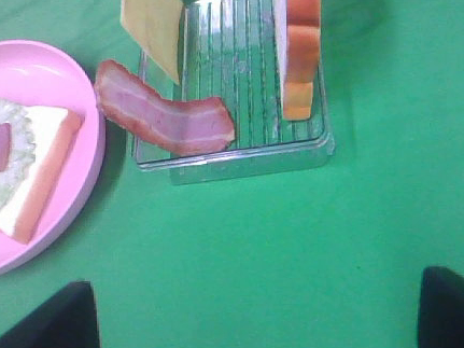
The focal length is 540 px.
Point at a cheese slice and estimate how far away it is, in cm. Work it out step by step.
Pixel: (56, 126)
Edges: (4, 231), (57, 108)
Size in the image = √((57 - 4)² + (231 - 108)²) = 134 px
Physical size ≈ 10.3 cm
Distance from the camera = focal length × physical size / size in the image = 540 × 10.3 / 134 = 41.5 cm
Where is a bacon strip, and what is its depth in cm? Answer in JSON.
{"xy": [192, 127], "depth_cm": 40.8}
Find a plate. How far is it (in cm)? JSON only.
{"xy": [19, 70], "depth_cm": 47.2}
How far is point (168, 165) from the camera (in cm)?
35.7
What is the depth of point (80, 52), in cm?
47.8
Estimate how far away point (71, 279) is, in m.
0.39
